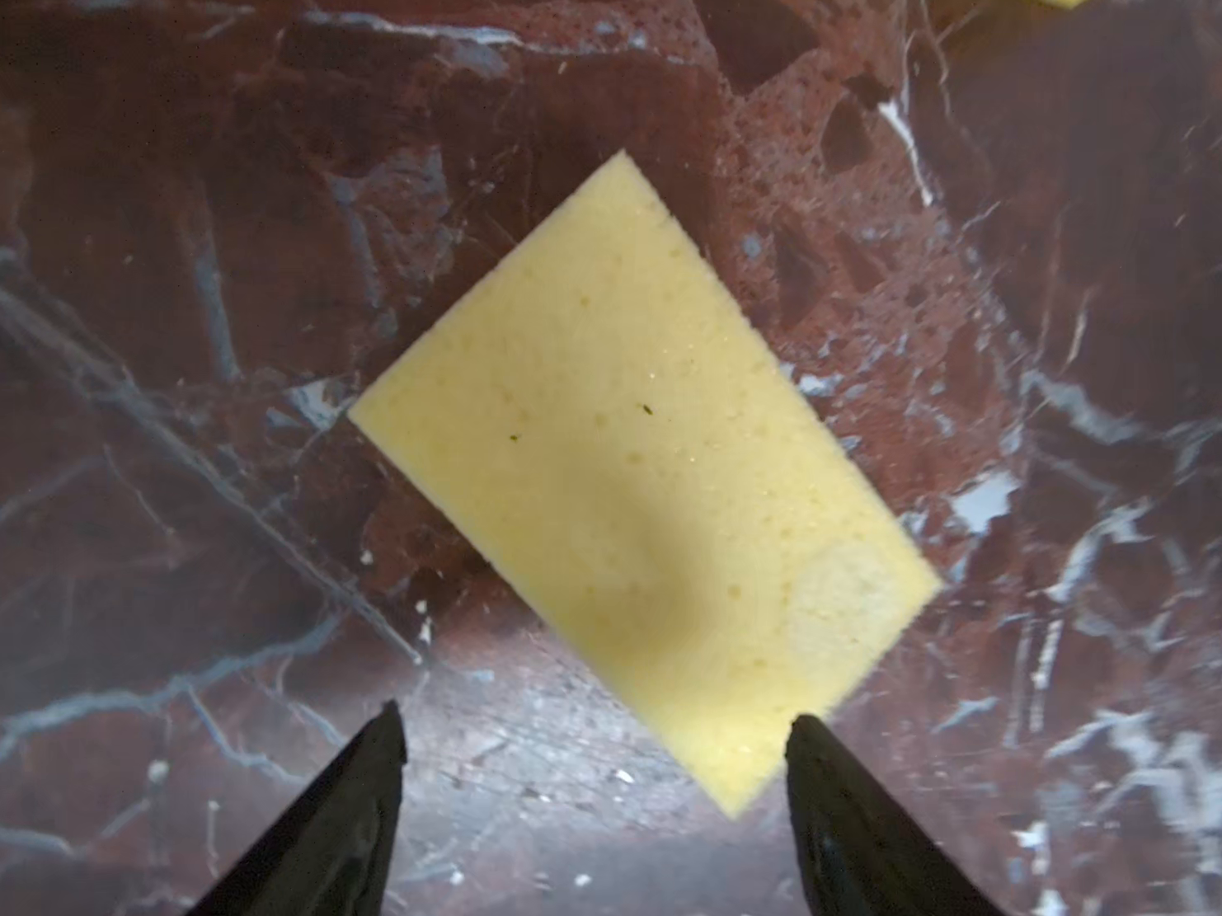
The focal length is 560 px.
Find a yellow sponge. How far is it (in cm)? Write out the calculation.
Pixel: (592, 416)
Endpoints: (482, 280), (861, 678)
Size in the image = sqrt((861 - 482)^2 + (678 - 280)^2) = 550 px
Physical size ≈ 11.3 cm
Depth = focal length * physical size / size in the image = 560 * 11.3 / 550 = 11.5 cm
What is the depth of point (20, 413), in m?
0.107
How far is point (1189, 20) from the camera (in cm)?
16.0
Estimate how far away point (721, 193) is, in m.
0.133
